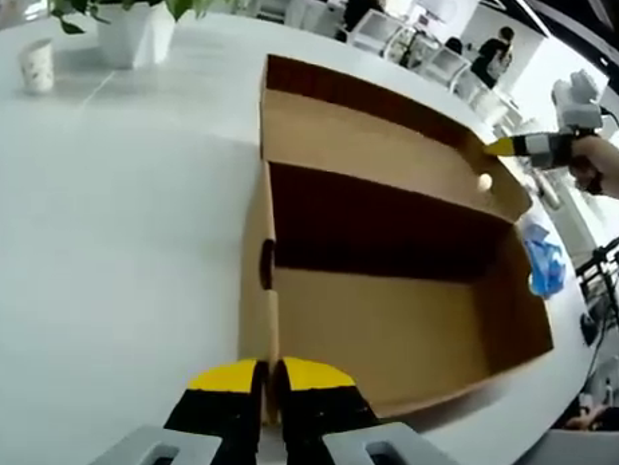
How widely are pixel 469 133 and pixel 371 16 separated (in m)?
2.40

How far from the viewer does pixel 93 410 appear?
0.393 ft

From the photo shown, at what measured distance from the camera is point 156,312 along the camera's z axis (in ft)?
0.59

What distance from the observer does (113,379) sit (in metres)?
0.14

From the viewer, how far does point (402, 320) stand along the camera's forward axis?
0.24 metres

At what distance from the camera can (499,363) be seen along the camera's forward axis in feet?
0.78

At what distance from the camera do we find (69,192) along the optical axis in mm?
200

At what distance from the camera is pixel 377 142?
28.8cm

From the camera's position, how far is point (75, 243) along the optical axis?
0.18m

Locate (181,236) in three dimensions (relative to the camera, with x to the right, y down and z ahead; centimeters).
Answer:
(-10.8, 0.3, 22.4)

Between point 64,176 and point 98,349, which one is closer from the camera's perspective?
point 98,349

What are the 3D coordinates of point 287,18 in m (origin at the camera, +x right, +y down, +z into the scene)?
(-0.139, -2.094, 2.195)

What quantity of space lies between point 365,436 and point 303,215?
16.8 centimetres

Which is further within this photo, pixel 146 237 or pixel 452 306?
pixel 452 306

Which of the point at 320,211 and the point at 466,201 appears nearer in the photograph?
the point at 320,211

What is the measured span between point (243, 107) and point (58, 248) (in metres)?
0.30

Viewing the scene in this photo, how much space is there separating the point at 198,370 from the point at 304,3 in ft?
9.60

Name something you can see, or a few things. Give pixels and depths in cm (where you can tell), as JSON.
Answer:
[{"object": "paper cup", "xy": [35, 66]}, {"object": "cardboard shoe box", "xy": [398, 316], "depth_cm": 24.2}]
